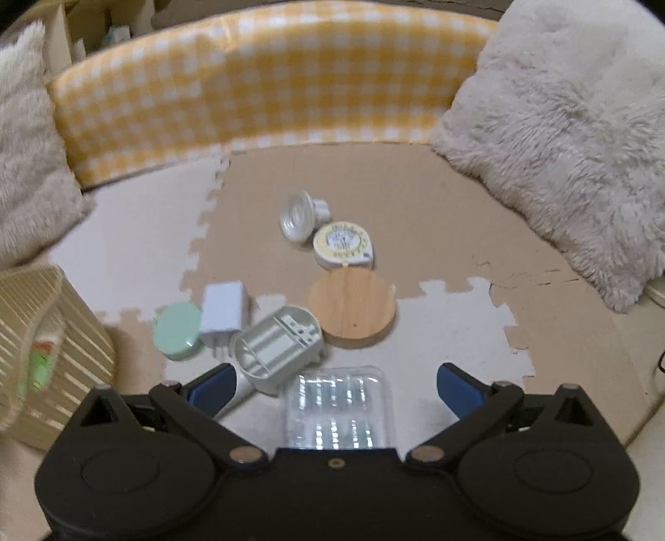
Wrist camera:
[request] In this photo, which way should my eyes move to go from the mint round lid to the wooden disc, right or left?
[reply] right
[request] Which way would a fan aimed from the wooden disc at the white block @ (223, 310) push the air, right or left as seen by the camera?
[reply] left
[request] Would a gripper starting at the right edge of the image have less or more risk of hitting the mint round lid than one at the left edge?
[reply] less
